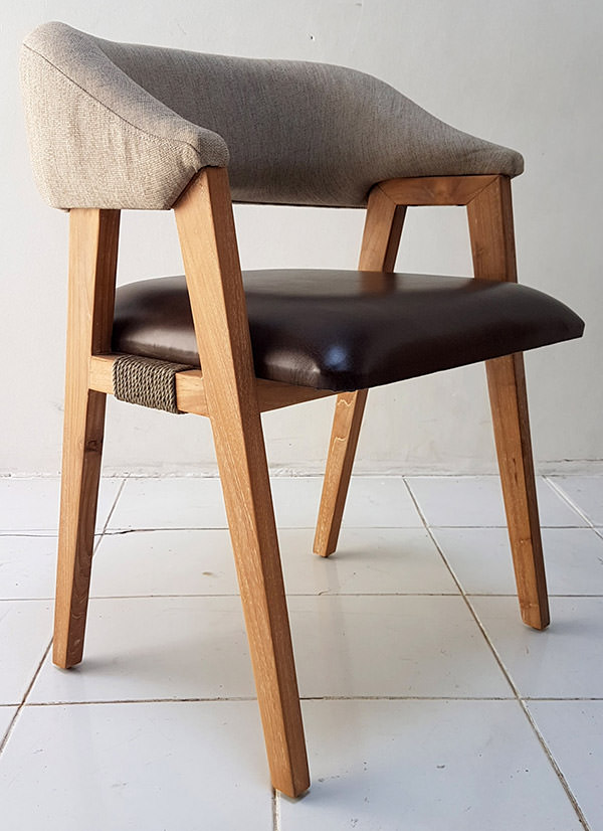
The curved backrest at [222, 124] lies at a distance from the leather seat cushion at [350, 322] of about 0.48 m.
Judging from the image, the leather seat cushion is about 0.50 m long.
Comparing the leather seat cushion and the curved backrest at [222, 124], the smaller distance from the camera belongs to the leather seat cushion.
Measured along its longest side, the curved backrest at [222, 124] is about 0.62 m.
